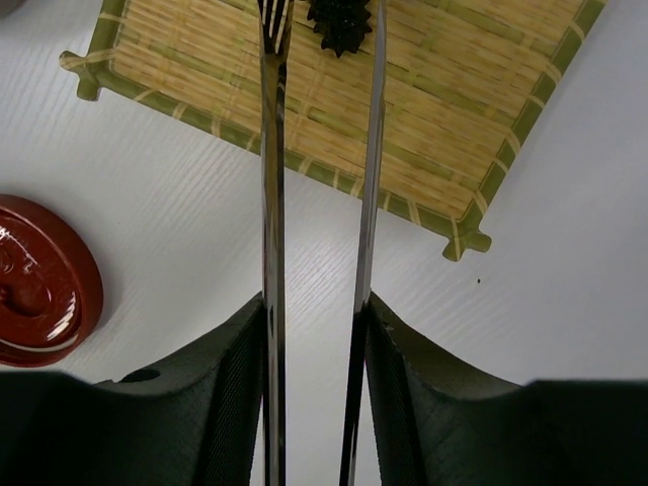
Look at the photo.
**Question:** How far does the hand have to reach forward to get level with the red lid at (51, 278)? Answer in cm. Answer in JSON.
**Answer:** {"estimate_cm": 6.6}

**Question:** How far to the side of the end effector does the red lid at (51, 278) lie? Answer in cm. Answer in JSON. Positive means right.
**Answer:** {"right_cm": -17.2}

